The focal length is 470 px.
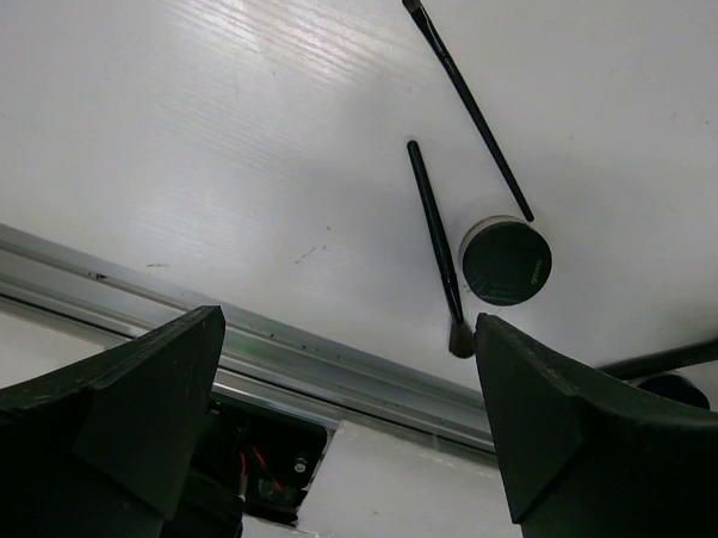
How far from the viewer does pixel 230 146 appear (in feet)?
1.083

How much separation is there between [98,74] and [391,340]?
0.286 meters

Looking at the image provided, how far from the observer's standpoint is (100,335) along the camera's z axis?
0.394 metres

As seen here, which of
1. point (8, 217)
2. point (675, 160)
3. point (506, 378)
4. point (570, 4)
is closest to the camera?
point (506, 378)

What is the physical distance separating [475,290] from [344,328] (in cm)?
11.0

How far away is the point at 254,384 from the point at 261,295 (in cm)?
9.4

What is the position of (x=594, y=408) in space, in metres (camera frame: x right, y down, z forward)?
(0.037, 0.022, 0.073)

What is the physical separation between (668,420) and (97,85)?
0.367m

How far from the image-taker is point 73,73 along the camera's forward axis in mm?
315

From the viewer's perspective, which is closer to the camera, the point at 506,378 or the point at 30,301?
the point at 506,378

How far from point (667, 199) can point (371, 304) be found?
0.232 m

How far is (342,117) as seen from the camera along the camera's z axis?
321 mm

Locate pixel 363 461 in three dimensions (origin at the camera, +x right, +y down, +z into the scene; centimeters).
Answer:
(0.4, 17.4, 42.3)

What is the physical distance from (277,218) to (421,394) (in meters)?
0.203

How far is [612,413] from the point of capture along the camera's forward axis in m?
0.068

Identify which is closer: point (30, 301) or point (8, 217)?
point (8, 217)

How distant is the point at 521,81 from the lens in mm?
310

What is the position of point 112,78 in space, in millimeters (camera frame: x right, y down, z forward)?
(-166, -129, 316)

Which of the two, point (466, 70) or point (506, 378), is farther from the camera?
point (466, 70)

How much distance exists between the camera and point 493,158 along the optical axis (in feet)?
1.073

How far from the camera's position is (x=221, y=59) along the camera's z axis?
31.0 centimetres

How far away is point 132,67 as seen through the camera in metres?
0.313

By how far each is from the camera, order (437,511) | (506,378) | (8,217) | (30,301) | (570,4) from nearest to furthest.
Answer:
(506,378) → (570,4) → (8,217) → (30,301) → (437,511)
